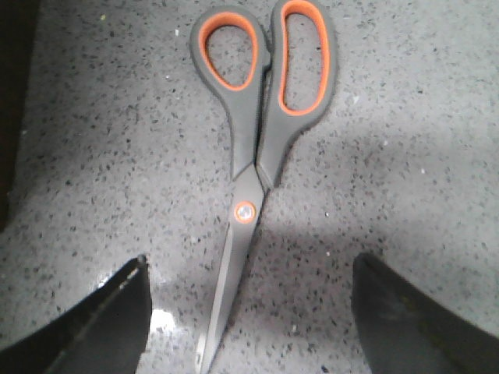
> Give the sideways, vertical and forward/back distances from the fingertips to the scissors. In cm, please. Number only. Use signs: + is right and down and forward.
(+0.4, -1.3, +8.8)
